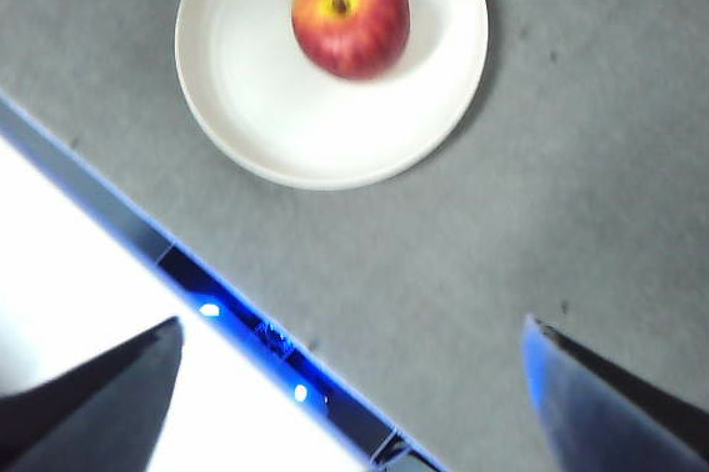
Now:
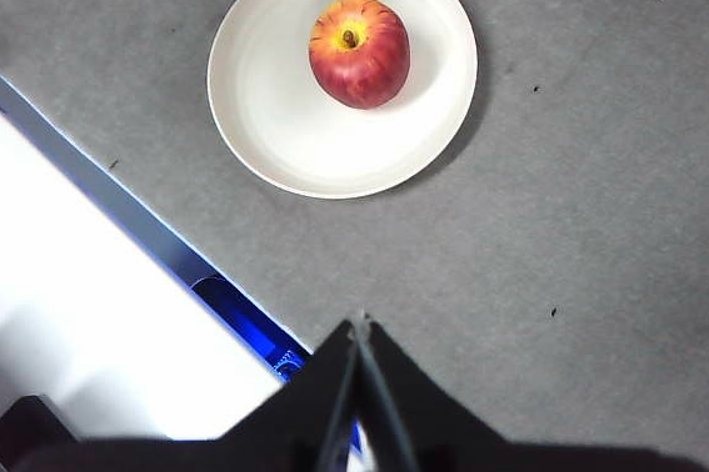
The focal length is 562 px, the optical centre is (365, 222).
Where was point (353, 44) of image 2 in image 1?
[343, 9]
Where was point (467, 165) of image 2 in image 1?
[472, 145]
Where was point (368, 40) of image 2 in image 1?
[361, 5]
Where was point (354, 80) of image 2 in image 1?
[345, 53]
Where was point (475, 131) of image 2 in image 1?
[483, 106]
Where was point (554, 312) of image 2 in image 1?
[565, 308]
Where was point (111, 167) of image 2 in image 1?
[73, 146]
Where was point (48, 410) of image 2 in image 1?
hidden
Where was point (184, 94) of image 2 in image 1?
[151, 60]
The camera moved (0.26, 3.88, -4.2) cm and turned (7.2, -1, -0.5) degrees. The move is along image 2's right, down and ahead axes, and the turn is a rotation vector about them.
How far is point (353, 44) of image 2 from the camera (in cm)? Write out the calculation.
Same point in image 1: (343, 9)
Lens distortion: small
Corrected for the turn = (343, 9) rotated by (-7.2, 1, 0.5) degrees = (355, 86)
Shift in y = 86 - 44 = 42 px
Pixels from centre = 86 - 222 = -136 px
Depth = (focal length × move down - pixels from centre × move ahead) / shift = (562 × 3.88 - (-136) × (-4.2)) / 42 = (2180.56 - 571.2) / 42 = 1609.36 / 42 = 38.3 cm
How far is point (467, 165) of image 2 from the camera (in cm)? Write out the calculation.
Same point in image 1: (472, 145)
Lens distortion: small
Corrected for the turn = (472, 145) rotated by (-7.2, 1, 0.5) degrees = (482, 217)
Shift in y = 217 - 165 = 52 px
Pixels from centre = 217 - 222 = -5 px
Depth = (focal length × move down - pixels from centre × move ahead) / shift = (562 × 3.88 - (-5) × (-4.2)) / 52 = (2180.56 - 21) / 52 = 2159.56 / 52 = 41.5 cm
